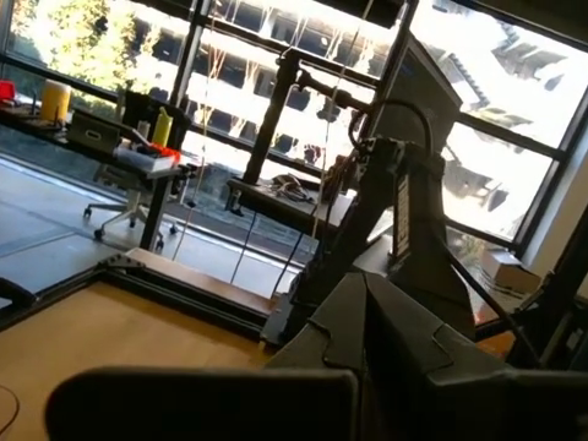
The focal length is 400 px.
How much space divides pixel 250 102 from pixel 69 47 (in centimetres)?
164.4

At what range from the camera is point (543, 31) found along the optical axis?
2942 millimetres

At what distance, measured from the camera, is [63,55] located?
11.691 feet

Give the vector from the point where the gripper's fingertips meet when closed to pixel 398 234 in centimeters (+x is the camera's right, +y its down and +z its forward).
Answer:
(8.6, -0.6, 27.8)

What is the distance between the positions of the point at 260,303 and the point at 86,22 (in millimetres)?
3645

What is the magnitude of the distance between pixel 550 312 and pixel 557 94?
3.23 m

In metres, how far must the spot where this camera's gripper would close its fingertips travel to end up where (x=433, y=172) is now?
0.36

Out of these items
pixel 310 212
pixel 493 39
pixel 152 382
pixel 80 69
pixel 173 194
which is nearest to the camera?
pixel 152 382

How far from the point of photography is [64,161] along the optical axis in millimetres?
3670

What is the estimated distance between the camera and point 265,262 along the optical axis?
327.4 centimetres

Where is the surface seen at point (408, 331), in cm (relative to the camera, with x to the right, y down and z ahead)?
(2.0, 2.0, 6.9)

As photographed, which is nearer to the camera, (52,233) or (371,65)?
(52,233)

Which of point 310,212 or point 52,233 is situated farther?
point 52,233

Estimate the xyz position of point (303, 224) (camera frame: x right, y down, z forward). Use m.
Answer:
(0.030, 0.013, 1.162)

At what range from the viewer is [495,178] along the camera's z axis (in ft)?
10.73

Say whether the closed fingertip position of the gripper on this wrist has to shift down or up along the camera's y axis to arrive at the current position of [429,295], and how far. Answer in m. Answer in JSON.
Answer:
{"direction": "down", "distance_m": 0.041}

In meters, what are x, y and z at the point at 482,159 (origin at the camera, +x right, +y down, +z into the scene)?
(1.607, -0.517, 3.263)

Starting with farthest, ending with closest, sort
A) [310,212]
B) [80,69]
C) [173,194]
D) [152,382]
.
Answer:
[80,69] → [173,194] → [310,212] → [152,382]

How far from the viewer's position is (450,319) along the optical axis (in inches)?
11.94

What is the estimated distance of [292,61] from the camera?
1.17 meters

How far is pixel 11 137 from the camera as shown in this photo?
3.70m

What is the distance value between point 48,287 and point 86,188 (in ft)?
11.21

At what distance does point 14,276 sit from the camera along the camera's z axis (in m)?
2.20

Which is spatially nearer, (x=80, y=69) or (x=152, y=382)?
(x=152, y=382)

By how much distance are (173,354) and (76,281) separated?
0.22 metres

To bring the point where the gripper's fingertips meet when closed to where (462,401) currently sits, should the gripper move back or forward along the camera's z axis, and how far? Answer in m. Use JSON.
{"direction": "back", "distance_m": 0.065}

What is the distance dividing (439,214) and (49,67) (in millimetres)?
4155
